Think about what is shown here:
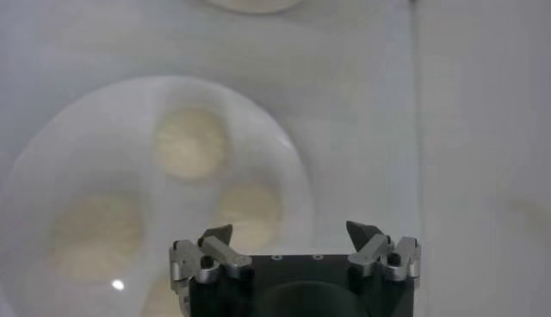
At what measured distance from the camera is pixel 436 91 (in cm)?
43.6

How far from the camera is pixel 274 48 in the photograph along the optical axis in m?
0.383

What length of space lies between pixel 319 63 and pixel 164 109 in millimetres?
222

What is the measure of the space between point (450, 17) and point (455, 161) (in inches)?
8.43

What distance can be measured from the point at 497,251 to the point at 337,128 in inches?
10.02

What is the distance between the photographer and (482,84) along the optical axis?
37.4cm

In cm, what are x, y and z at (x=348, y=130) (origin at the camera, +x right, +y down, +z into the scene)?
(10.1, -4.8, 40.9)

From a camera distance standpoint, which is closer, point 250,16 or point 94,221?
point 94,221

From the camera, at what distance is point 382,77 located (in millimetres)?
438

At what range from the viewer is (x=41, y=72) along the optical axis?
0.289 meters

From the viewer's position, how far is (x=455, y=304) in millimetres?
402

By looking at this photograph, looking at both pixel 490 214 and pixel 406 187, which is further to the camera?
pixel 406 187

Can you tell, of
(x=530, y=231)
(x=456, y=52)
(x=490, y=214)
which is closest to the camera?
(x=530, y=231)

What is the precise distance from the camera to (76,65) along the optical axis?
0.985ft

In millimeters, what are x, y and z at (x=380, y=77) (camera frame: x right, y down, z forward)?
(159, -133, 437)

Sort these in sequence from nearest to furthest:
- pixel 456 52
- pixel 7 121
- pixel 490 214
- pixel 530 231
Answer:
pixel 7 121
pixel 530 231
pixel 490 214
pixel 456 52

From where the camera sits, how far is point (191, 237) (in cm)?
32.0

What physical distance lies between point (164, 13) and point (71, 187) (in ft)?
0.731

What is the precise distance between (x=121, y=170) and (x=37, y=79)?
0.404ft

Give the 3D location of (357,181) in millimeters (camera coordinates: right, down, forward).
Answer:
(114, 25, 405)

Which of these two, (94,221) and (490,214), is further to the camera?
(490,214)

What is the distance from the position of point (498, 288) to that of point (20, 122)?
571 mm

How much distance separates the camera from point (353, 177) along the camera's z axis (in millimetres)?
404
